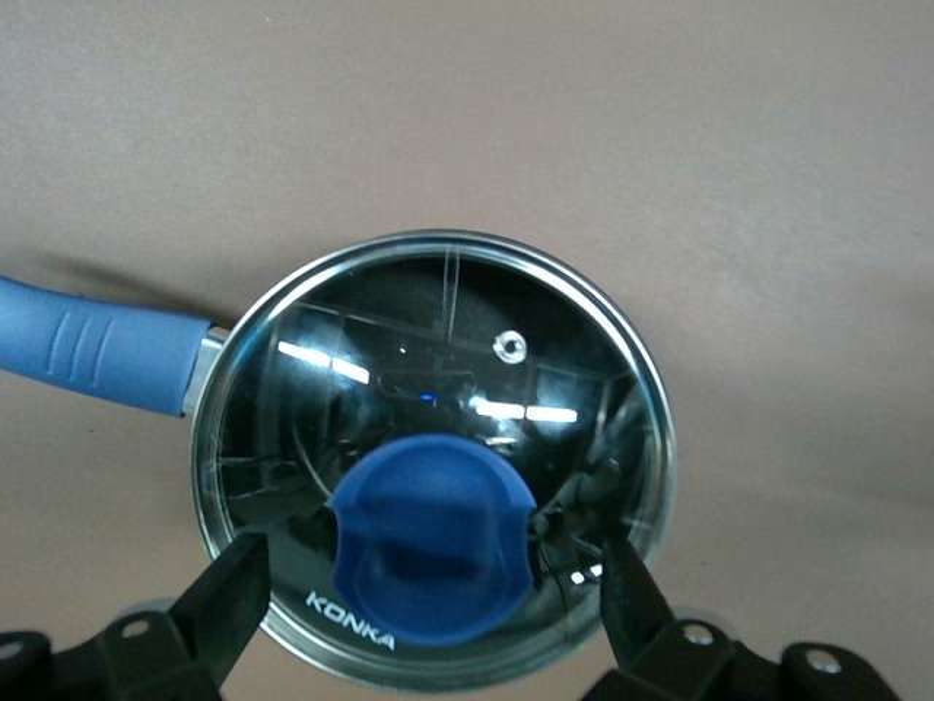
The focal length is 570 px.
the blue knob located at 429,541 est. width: 5.2 centimetres
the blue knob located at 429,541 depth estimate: 15.8 centimetres
